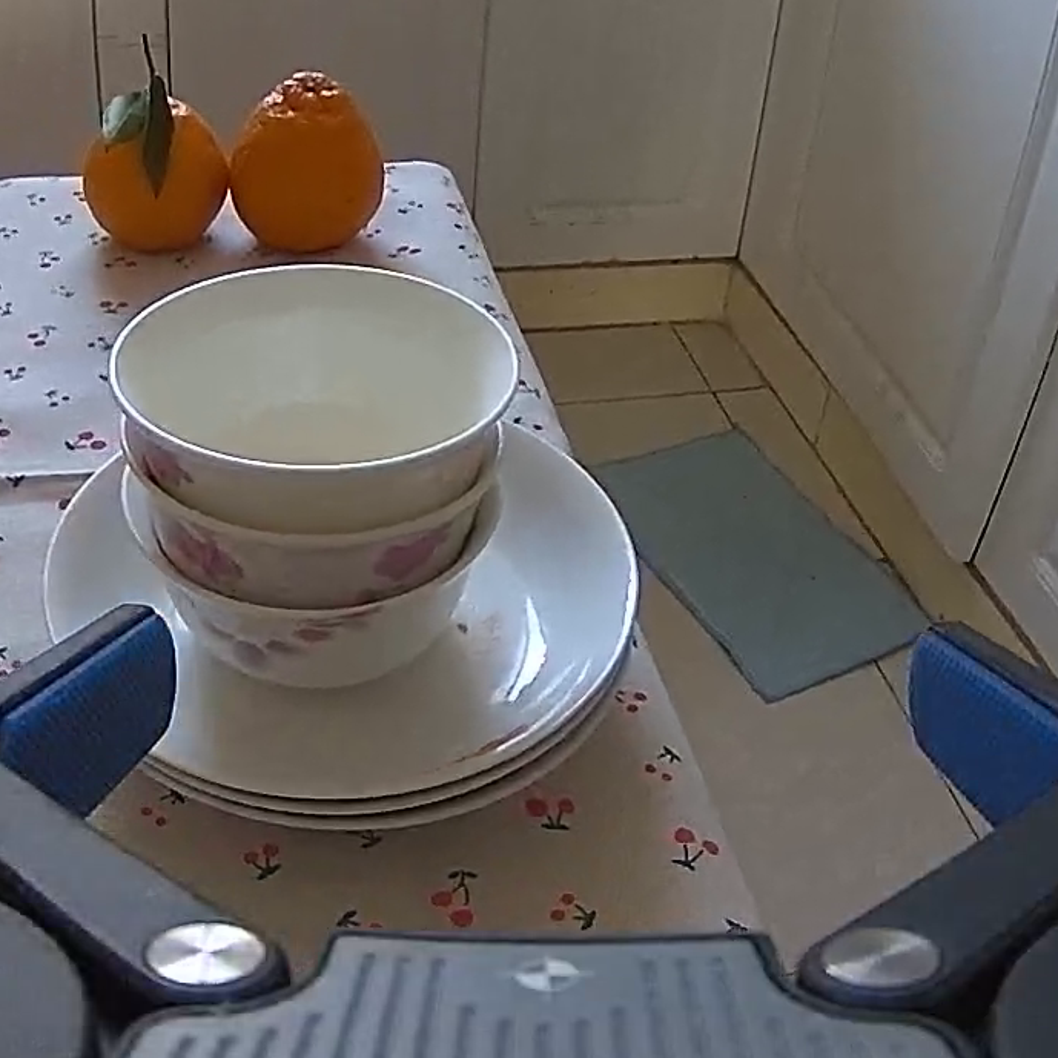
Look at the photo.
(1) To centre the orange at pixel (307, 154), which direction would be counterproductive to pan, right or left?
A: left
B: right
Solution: B: right
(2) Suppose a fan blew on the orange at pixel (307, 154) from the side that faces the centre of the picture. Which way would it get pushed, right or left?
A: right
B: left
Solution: B: left
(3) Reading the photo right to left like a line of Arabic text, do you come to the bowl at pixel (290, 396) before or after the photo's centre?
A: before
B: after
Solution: B: after
